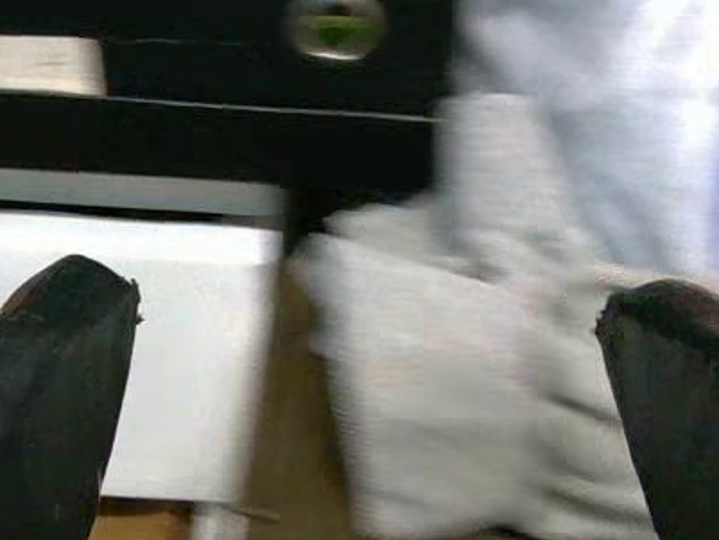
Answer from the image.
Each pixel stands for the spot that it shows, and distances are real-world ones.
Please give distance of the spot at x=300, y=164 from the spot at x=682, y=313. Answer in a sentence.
The actual distance between the spot at x=300, y=164 and the spot at x=682, y=313 is close to 18.5cm.
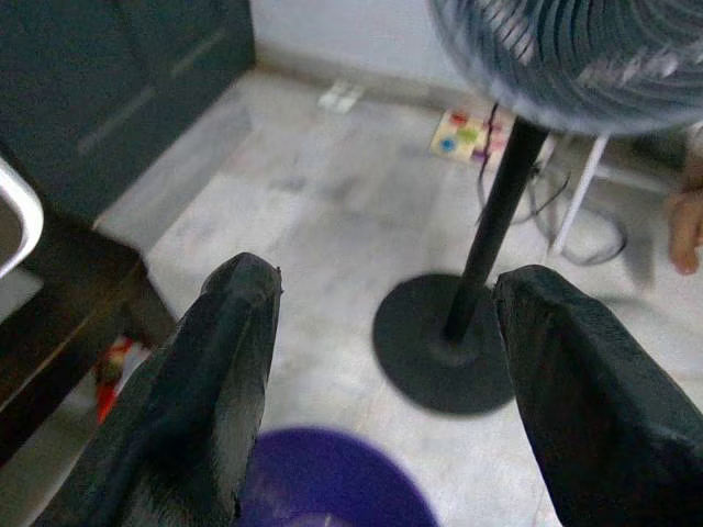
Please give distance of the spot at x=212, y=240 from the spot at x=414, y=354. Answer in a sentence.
The actual distance between the spot at x=212, y=240 and the spot at x=414, y=354 is close to 47.6cm.
